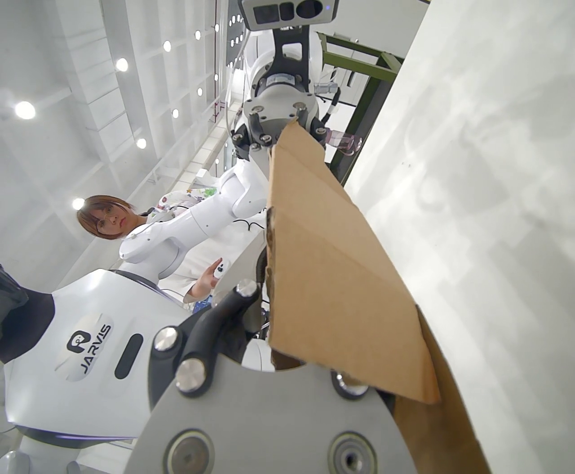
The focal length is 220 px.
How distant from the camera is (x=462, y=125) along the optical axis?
245 millimetres

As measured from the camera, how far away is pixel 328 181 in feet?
0.398

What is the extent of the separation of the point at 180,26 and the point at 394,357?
20.607 ft

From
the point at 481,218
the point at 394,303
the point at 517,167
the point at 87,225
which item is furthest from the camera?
the point at 87,225

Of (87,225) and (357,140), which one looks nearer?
(87,225)

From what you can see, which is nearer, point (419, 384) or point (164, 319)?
point (419, 384)

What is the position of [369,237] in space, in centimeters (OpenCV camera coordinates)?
(4.1, 0.8, 10.2)

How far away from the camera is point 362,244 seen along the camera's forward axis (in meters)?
0.094

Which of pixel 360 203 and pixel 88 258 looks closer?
pixel 360 203

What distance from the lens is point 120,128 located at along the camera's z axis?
163.32 inches

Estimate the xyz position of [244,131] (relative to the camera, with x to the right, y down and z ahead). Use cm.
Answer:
(-3.6, -8.0, 19.1)

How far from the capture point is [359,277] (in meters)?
0.078

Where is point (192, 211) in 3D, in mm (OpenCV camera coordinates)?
(-236, -25, 537)

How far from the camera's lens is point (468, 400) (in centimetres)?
17.5

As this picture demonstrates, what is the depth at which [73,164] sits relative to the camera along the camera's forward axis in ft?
11.579

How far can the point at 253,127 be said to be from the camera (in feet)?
0.595

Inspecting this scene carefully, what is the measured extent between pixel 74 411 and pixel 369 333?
0.456 m

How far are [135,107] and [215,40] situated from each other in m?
2.825

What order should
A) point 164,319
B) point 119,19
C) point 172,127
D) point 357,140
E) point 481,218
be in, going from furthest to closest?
1. point 172,127
2. point 119,19
3. point 357,140
4. point 164,319
5. point 481,218

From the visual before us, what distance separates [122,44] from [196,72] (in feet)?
6.280

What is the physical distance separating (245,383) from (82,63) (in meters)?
5.107

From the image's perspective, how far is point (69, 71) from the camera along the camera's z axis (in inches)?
118.60

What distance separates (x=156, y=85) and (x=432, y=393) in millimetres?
5928
